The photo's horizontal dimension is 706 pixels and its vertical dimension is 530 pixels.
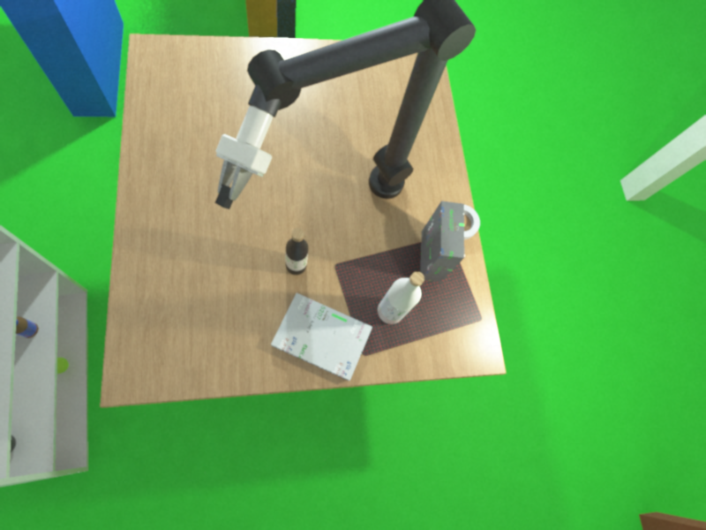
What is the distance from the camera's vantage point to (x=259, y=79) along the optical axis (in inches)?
39.73

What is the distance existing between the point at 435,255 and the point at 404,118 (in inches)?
14.23

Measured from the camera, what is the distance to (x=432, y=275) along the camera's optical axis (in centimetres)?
136.7

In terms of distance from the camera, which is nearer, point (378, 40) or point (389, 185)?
point (378, 40)

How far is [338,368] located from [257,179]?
2.035 ft

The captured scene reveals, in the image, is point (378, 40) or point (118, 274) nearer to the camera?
point (378, 40)

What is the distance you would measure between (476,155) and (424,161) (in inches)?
38.56

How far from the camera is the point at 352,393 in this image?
194.4cm

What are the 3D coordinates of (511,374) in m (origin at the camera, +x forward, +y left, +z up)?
(2.058, -0.683, -0.470)

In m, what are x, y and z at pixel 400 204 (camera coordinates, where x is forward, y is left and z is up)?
(1.490, -0.147, 0.189)

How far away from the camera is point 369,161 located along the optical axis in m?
1.53

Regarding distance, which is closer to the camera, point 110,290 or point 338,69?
point 338,69

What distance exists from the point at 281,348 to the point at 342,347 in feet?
0.54

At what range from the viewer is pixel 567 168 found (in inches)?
97.22

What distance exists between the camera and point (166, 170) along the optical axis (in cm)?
142.5

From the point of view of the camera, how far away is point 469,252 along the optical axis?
1466 mm

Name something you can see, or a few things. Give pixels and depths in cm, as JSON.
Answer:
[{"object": "block", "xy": [224, 197], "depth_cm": 105.8}, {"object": "book", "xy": [322, 336], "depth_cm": 129.6}, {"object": "bottle", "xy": [401, 299], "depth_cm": 116.4}]

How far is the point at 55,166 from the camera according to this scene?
2108 mm
